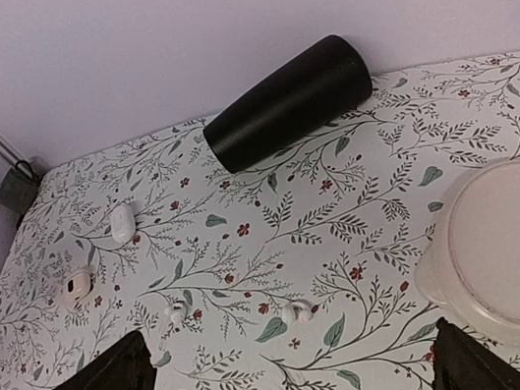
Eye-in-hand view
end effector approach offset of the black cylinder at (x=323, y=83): 12.9 inches
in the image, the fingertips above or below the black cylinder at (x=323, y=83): below
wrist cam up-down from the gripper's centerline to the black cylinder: up by 1.1 inches
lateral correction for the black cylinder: right by 1.7 inches
